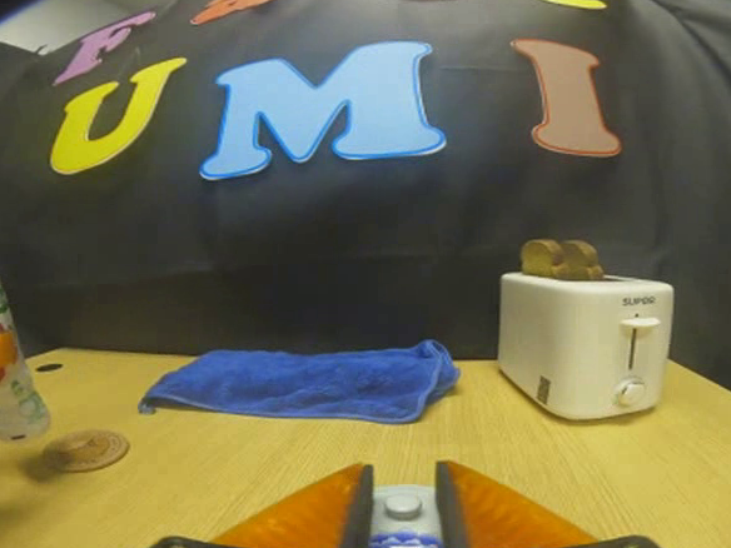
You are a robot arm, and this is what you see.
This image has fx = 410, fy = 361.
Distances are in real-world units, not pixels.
dist the point at column 208, row 424 to the point at column 223, row 91: 56 cm
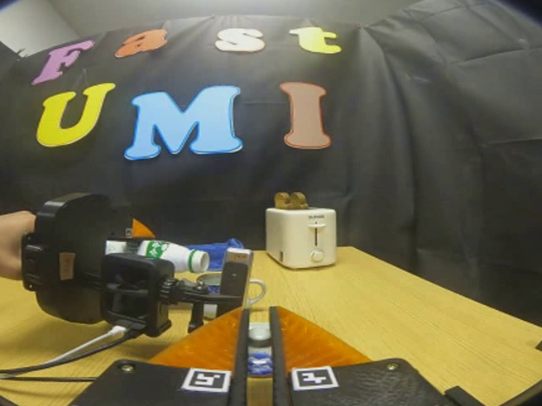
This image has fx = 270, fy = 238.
dist the point at column 148, row 92 to the point at column 344, row 83: 67 cm
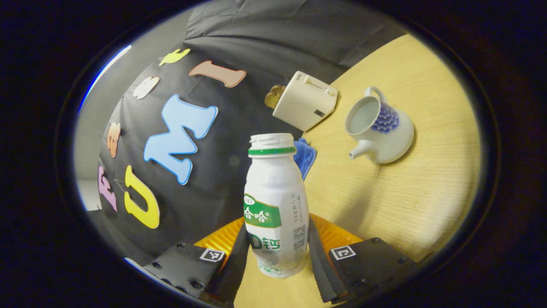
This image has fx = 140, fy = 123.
dist the point at column 199, row 223 to the point at column 330, row 251: 65 cm
